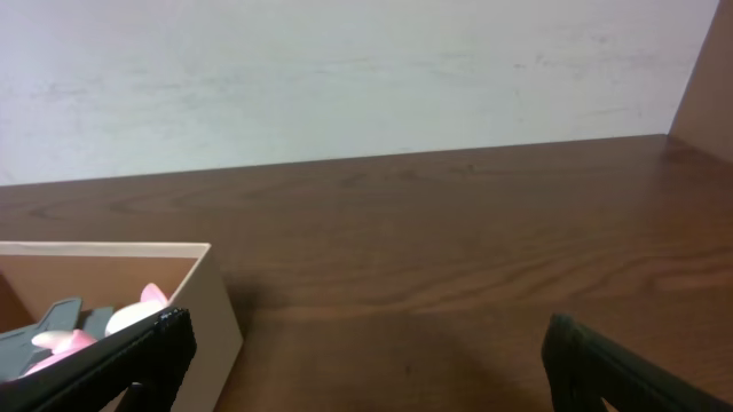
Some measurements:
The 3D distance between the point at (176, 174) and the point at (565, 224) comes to 56.8 centimeters.
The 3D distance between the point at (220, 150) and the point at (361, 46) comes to 27.6 centimeters.
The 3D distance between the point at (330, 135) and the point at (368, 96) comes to 8.6 centimeters.
